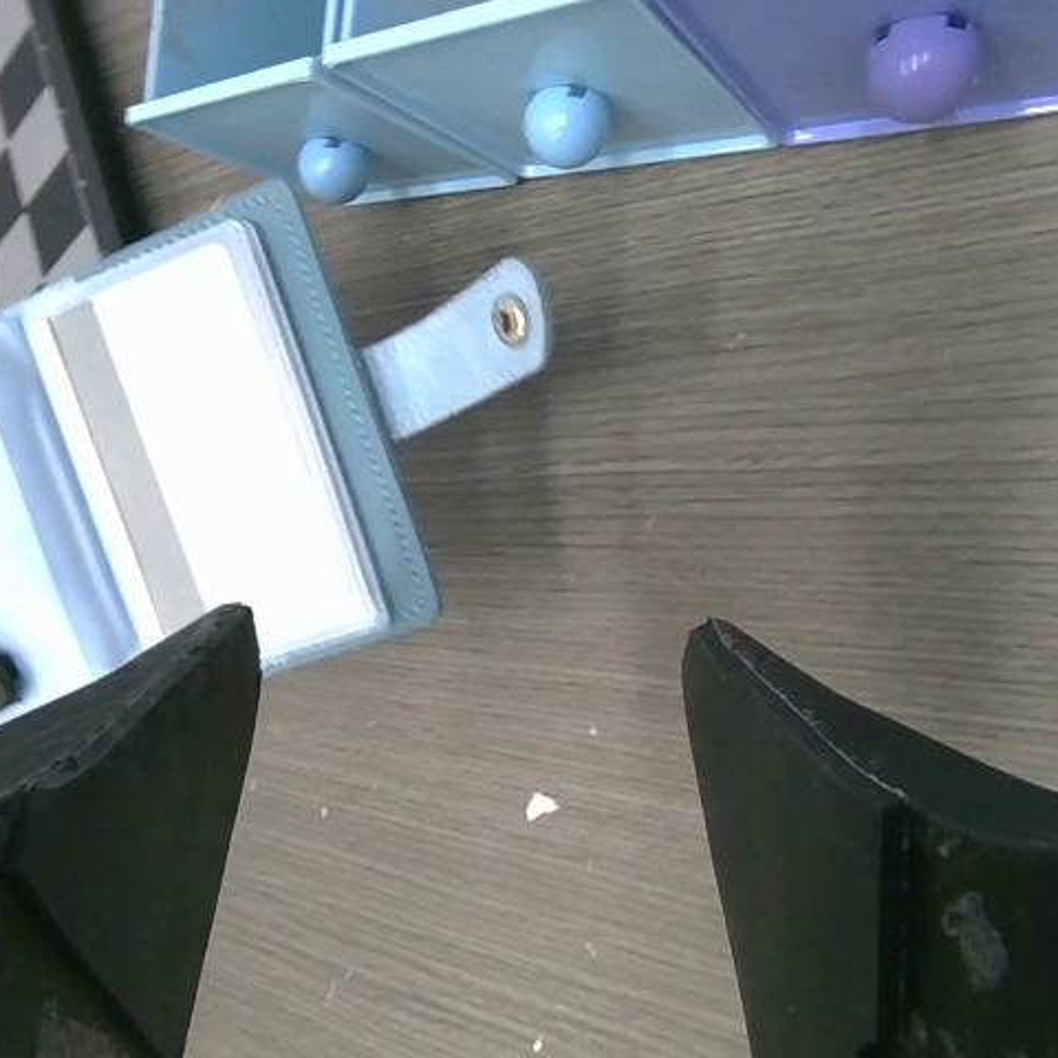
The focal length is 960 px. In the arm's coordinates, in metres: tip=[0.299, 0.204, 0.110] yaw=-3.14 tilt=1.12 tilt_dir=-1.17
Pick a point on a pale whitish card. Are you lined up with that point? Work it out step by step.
Pale whitish card: pixel (210, 441)
Spot straight below the gripper: (725, 635)
Offset right in the image: about -0.085 m
Offset up in the image: about 0.042 m
Image right, in the arm's axes = (cos(yaw), sin(yaw)) = (cos(-3.14), sin(-3.14)) = (-1.000, -0.002)
Image up, in the arm's axes = (-sin(yaw), cos(yaw)) = (0.002, -1.000)
Move = offset right * image right + offset up * image up = -0.085 * (-1.000, -0.002) + 0.042 * (0.002, -1.000) = (0.085, -0.042) m
New position = tip + move = (0.299, 0.204) + (0.085, -0.042) = (0.384, 0.162) m
Distance to move = sqrt(0.085^2 + (-0.042)^2) = 0.095 m
Lined up (within 0.02 m)? 0.095 >= 0.02, so no
